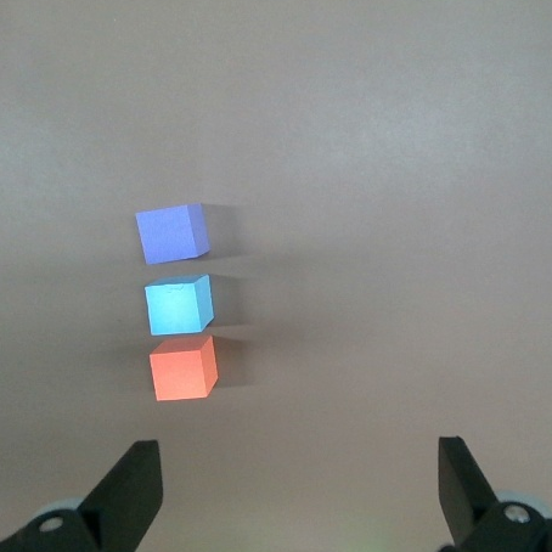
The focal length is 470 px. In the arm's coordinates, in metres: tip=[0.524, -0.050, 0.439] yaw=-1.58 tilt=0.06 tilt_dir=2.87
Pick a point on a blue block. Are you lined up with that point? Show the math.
Blue block: at (180, 309)
Spot straight below the gripper: (324, 261)
Offset right in the image ≈ -0.168 m
Offset up in the image ≈ -0.044 m
Image right, in the arm's axes = (cos(yaw), sin(yaw)) = (cos(-1.58), sin(-1.58)) = (-0.009, -1.000)
Image up, in the arm's axes = (-sin(yaw), cos(yaw)) = (1.000, -0.009)
Move = offset right · image right + offset up · image up = -0.168 · (-0.009, -1.000) + (-0.044) · (1.000, -0.009) = (-0.042, 0.168) m
Target = tip + move = (0.524, -0.050) + (-0.042, 0.168) = (0.482, 0.118) m
Distance to move = √((-0.042)² + 0.168²) = 0.173 m
Lined up (within 0.02 m)? 0.173 ≥ 0.02, so no
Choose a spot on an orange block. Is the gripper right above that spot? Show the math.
Orange block: at (184, 365)
Spot straight below the gripper: (324, 261)
Offset right in the image ≈ -0.170 m
Offset up in the image ≈ -0.115 m
Image right, in the arm's axes = (cos(yaw), sin(yaw)) = (cos(-1.58), sin(-1.58)) = (-0.009, -1.000)
Image up, in the arm's axes = (-sin(yaw), cos(yaw)) = (1.000, -0.009)
Move = offset right · image right + offset up · image up = -0.170 · (-0.009, -1.000) + (-0.115) · (1.000, -0.009) = (-0.113, 0.171) m
Target = tip + move = (0.524, -0.050) + (-0.113, 0.171) = (0.411, 0.121) m
Distance to move = √((-0.113)² + 0.171²) = 0.205 m
Lined up (within 0.02 m)? 0.205 ≥ 0.02, so no
